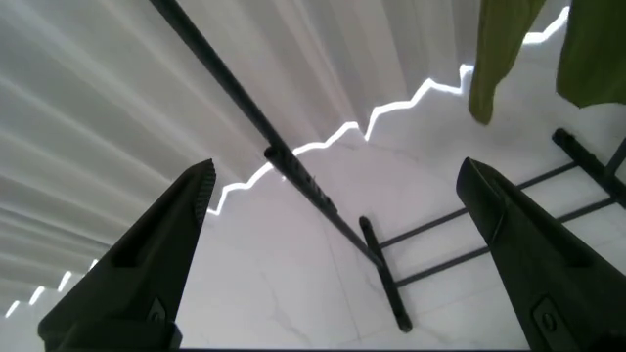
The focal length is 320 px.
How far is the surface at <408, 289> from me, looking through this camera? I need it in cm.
The distance between the lens and the surface at <408, 289> is 101.6 centimeters.

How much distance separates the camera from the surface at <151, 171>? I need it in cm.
From the viewpoint of this photo, the surface at <151, 171> is 127.6 centimeters away.

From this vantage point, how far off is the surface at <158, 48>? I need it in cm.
Along the camera's viewing axis, the surface at <158, 48> is 92.3 centimeters out.

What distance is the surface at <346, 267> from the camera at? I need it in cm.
The depth at the surface at <346, 267> is 113.1 centimeters.

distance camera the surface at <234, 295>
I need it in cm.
Along the camera's viewing axis, the surface at <234, 295> is 125.1 centimeters out.

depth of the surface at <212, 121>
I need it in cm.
The photo places the surface at <212, 121> at a depth of 118.5 centimeters.

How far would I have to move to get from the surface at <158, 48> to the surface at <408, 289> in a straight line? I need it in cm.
The estimated distance from the surface at <408, 289> to the surface at <158, 48> is 106.1 centimeters.

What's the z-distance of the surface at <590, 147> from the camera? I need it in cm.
The surface at <590, 147> appears at a camera distance of 101.2 centimeters.

